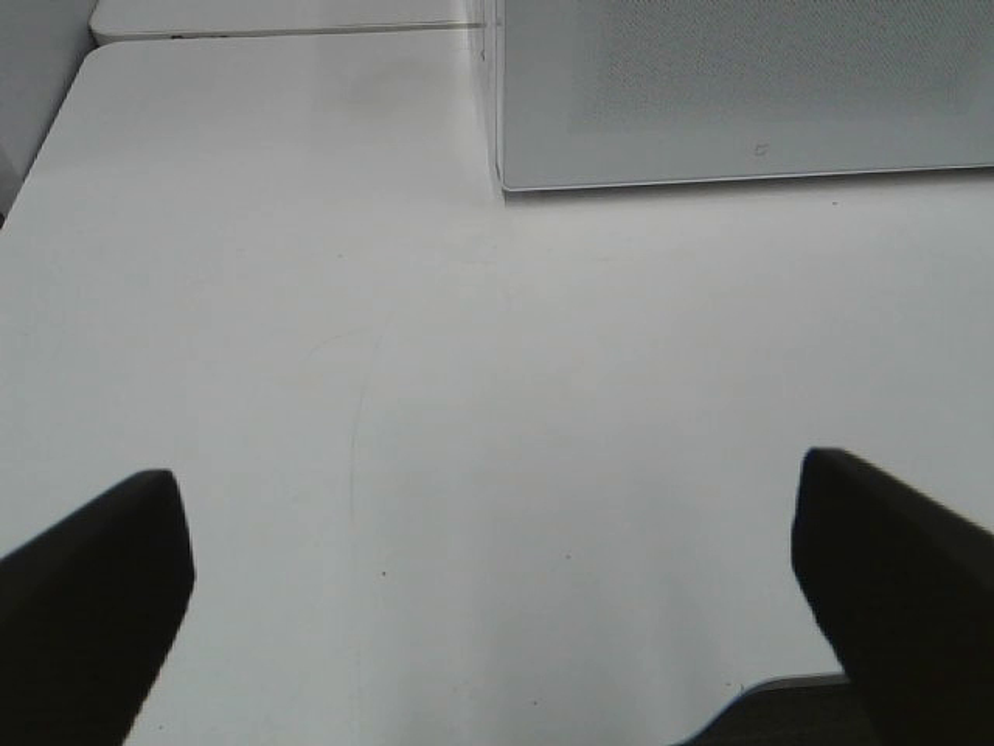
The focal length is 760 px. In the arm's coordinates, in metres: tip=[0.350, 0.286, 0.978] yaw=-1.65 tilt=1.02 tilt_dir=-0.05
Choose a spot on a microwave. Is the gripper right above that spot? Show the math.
Microwave: pixel (612, 92)
Going straight down, the gripper lands: below the image
Error right in the image ≈ 0.072 m
Error up in the image ≈ 0.371 m
Image right, in the arm's axes = (cos(yaw), sin(yaw)) = (cos(-1.65), sin(-1.65)) = (-0.079, -0.997)
Image up, in the arm's axes = (-sin(yaw), cos(yaw)) = (0.997, -0.079)
Move = error right × image right + error up × image up = 0.072 × (-0.079, -0.997) + 0.371 × (0.997, -0.079) = (0.364, -0.101) m
New position = tip + move = (0.350, 0.286) + (0.364, -0.101) = (0.714, 0.185) m
Length of the move = √(0.364² + (-0.101)²) = 0.378 m
Lined up (within 0.02 m)? 0.378 ≥ 0.02, so no
